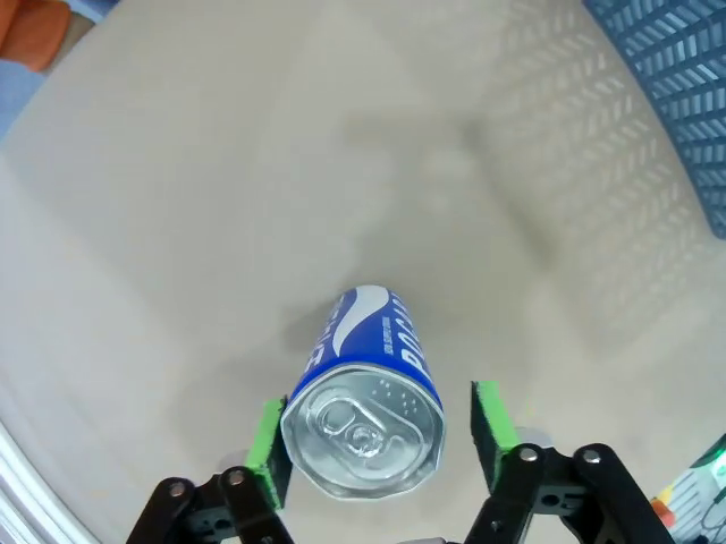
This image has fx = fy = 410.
From the lens, the can at (x=369, y=391) is about 12.0 centimeters away.
Going straight from the surface at (x=220, y=320) to the can at (x=369, y=391) covers 16.4 centimeters.
The surface at (x=499, y=499) sits 8.4 centimeters from the camera.
